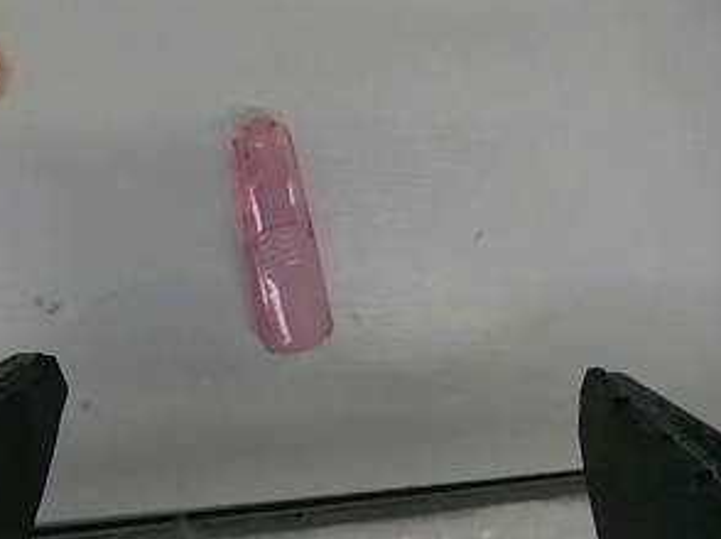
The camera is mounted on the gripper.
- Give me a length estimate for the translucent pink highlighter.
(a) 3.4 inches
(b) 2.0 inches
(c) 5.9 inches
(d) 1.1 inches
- a
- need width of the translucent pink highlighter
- 1.0 inches.
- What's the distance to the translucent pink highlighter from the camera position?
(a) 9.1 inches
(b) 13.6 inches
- b
